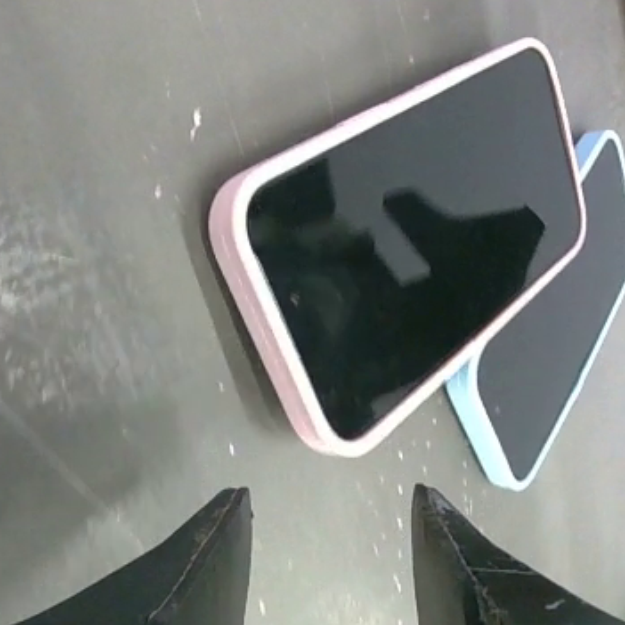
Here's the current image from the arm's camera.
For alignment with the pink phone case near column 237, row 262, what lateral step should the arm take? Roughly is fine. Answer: 0.02 meters left
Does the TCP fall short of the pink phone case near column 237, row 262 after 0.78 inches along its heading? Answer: Yes
